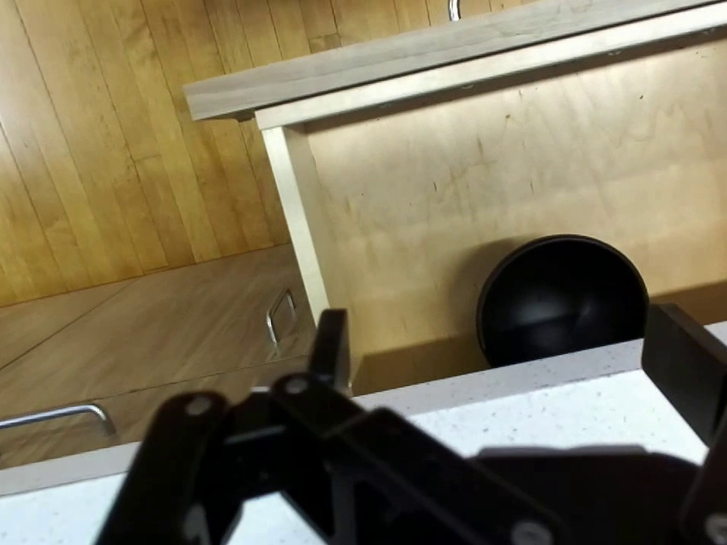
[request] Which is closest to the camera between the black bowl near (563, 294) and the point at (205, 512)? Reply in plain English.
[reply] I'd say the point at (205, 512).
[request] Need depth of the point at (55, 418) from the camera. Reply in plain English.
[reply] I'd say 19.7 inches.
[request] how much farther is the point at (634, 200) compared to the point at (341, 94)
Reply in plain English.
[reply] Looks like 3.7 inches.
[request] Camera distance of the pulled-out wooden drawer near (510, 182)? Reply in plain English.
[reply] Estimated at 16.4 inches.
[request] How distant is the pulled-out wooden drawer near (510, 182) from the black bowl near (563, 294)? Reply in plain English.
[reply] Roughly 3.7 inches.
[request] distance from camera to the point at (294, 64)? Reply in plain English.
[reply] 11.9 inches, roughly.
